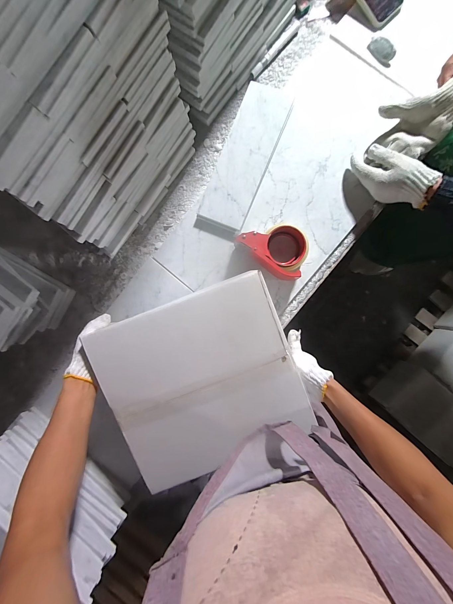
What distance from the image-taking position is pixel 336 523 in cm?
19.7

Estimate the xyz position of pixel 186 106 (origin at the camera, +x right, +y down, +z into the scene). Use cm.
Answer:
(-7.5, -36.9, 45.6)

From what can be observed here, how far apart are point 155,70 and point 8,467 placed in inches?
29.61

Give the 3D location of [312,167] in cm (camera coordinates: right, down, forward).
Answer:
(18.7, -29.3, 52.8)

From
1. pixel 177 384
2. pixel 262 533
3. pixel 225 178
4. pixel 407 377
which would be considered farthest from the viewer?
pixel 407 377

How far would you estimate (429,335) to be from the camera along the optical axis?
1.125 metres

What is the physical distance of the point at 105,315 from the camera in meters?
0.490

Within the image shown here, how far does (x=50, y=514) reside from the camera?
29.7 centimetres

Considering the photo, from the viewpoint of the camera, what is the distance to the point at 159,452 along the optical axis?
44.3cm

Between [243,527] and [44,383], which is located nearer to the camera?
[243,527]

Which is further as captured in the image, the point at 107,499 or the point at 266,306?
the point at 107,499

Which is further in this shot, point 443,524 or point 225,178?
point 225,178

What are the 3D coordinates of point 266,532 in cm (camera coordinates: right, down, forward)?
(3.4, 19.2, 20.2)

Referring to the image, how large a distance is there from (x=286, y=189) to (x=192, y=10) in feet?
1.029

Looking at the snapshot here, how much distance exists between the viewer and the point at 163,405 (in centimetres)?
44.4

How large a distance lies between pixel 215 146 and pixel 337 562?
680 millimetres

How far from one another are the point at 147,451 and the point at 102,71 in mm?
580

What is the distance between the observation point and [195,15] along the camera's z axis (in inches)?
14.69

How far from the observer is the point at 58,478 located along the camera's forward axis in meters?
0.328

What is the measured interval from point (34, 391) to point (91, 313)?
0.252 m

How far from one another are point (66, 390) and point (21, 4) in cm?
47.6

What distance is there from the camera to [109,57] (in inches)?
12.02

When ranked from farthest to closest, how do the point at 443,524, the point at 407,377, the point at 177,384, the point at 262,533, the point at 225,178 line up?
1. the point at 407,377
2. the point at 225,178
3. the point at 177,384
4. the point at 443,524
5. the point at 262,533
